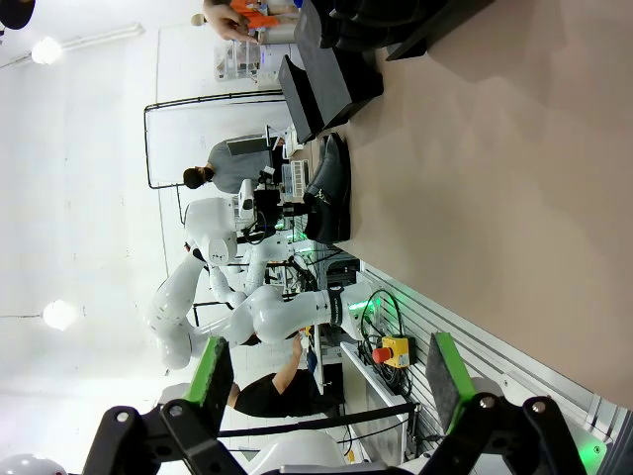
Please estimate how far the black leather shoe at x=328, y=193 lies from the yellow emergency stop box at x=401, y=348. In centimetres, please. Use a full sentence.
The straight-line distance between the black leather shoe at x=328, y=193 and the yellow emergency stop box at x=401, y=348 is 42.2 cm.
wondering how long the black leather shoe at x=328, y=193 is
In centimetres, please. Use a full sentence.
The true length of the black leather shoe at x=328, y=193, not its pixel size, is 25.3 cm.
